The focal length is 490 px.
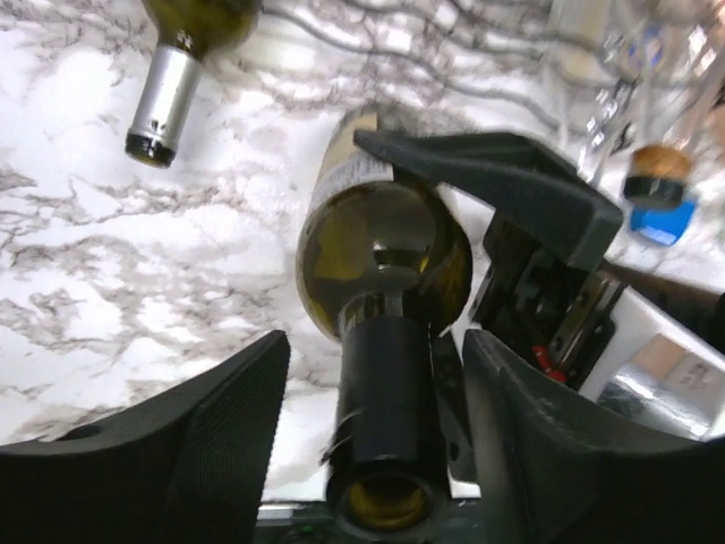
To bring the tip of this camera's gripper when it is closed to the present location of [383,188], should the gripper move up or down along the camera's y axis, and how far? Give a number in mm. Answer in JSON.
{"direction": "up", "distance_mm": 52}

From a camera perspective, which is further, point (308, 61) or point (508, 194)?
point (308, 61)

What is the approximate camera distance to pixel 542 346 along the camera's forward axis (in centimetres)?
18.3

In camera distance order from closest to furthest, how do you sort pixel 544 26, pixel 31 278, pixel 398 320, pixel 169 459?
1. pixel 169 459
2. pixel 398 320
3. pixel 31 278
4. pixel 544 26

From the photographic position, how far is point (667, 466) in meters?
0.04

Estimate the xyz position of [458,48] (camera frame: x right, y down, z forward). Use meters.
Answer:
(0.076, -0.177, 0.384)

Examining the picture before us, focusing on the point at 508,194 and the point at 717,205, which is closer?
the point at 508,194

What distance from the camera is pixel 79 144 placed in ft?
1.18

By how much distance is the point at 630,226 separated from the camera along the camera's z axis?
1.294 ft

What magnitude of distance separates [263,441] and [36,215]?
325mm

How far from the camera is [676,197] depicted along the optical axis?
219mm

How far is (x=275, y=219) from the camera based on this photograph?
373mm

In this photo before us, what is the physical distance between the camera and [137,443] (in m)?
0.07

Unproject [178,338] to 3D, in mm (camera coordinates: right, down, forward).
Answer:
(-134, 49, 368)

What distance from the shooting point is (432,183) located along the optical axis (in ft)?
0.65

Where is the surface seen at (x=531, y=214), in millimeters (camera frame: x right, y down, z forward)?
(59, -20, 167)

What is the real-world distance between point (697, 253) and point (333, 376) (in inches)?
12.93

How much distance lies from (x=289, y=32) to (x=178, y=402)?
0.35 m

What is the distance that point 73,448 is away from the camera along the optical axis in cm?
6.4

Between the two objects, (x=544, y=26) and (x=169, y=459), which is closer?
(x=169, y=459)

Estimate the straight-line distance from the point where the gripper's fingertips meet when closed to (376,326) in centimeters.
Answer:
0.4

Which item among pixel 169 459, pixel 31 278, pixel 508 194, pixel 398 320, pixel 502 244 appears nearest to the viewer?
pixel 169 459

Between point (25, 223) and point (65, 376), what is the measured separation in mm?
111

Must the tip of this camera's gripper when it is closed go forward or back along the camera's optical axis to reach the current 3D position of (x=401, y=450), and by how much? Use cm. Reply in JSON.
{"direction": "back", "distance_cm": 3.6}

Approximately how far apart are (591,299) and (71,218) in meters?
0.35

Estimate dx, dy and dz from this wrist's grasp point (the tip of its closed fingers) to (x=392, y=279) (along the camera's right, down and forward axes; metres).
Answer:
(0.007, -0.018, 0.030)

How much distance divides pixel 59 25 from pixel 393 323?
0.36 metres
